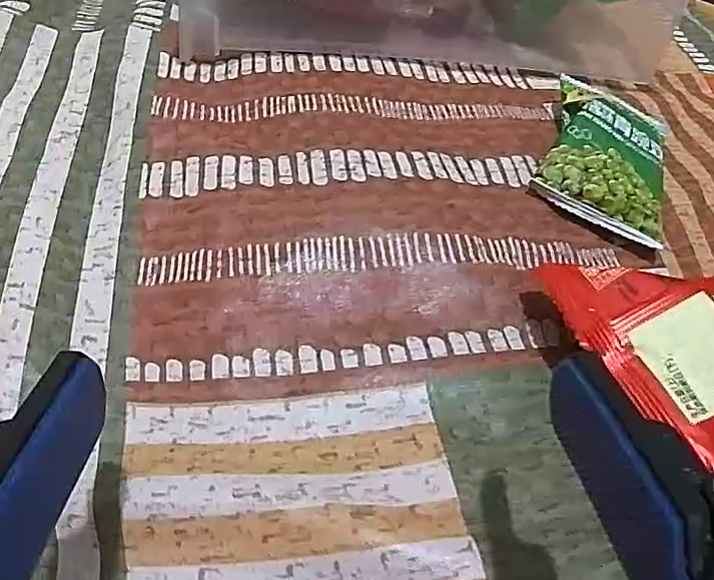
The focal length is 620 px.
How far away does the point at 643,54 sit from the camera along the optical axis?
0.930 ft

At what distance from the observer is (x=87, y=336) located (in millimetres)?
171

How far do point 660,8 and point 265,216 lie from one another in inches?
8.82

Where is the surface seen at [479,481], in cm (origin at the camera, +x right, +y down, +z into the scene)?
(3.2, 5.1, 15.6)

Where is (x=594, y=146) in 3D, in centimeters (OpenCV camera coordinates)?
(9.6, -5.5, 23.0)

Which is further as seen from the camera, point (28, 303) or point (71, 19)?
point (71, 19)

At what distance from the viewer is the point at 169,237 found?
0.20 meters

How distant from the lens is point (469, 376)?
0.18 m

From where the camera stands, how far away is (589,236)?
0.22 metres

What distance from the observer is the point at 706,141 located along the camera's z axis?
0.28 m

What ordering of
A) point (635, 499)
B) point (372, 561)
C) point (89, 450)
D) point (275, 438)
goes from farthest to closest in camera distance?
point (275, 438) > point (372, 561) > point (89, 450) > point (635, 499)

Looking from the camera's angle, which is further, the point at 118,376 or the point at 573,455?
the point at 118,376

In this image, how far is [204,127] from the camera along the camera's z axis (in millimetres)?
226

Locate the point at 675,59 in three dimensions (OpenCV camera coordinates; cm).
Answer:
(20.8, -14.0, 33.7)

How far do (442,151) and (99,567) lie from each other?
189mm

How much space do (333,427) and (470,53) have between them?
19.3 centimetres

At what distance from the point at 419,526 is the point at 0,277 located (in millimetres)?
144

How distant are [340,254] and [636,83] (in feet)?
0.73

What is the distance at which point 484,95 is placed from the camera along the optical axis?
26.6cm

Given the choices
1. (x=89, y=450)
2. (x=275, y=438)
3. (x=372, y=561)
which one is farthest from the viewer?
(x=275, y=438)

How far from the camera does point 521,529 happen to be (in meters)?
0.15

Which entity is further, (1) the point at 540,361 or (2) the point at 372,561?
(1) the point at 540,361

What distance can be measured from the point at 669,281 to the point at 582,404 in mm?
93
